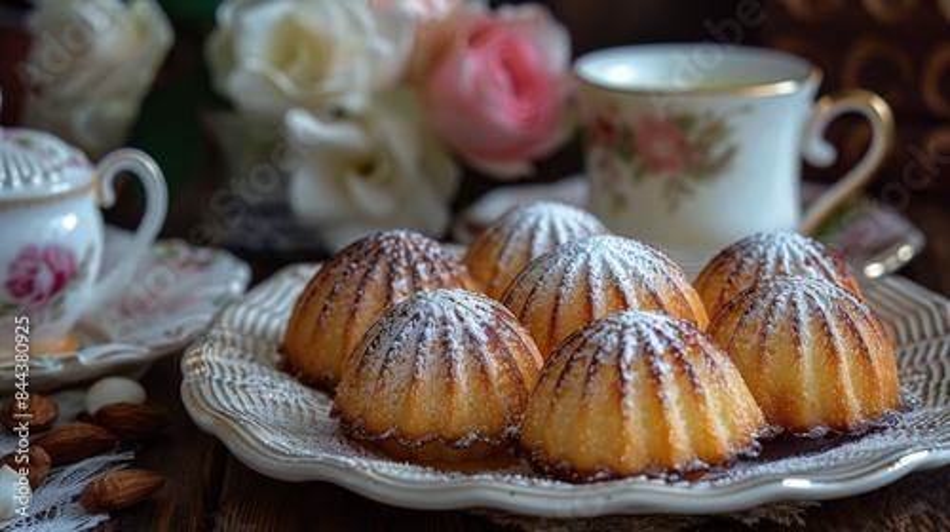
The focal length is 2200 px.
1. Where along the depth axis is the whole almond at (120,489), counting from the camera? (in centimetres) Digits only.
54.1
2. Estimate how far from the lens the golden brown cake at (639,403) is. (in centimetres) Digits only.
51.9
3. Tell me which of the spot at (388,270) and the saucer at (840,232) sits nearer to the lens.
spot at (388,270)
